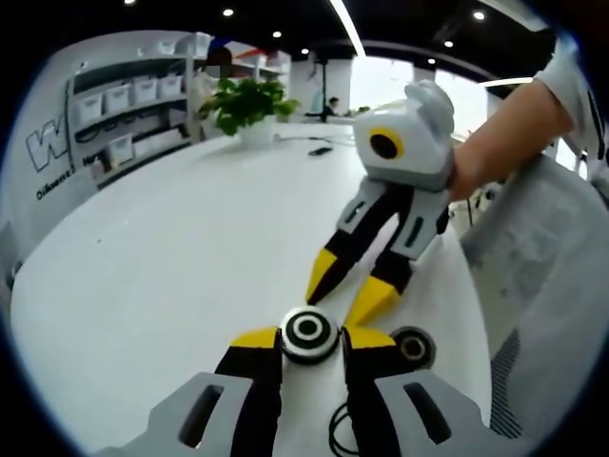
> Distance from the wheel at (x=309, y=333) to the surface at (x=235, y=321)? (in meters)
0.068 metres
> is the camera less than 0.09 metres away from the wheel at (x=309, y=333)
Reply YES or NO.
NO
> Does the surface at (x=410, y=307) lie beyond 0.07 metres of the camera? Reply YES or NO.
YES
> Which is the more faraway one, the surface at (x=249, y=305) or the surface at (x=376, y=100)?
the surface at (x=376, y=100)
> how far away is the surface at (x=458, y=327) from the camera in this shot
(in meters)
0.135 metres
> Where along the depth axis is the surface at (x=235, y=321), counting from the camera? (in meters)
0.151 metres
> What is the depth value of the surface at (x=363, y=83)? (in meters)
3.670 metres
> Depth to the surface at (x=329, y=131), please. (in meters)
1.107 metres
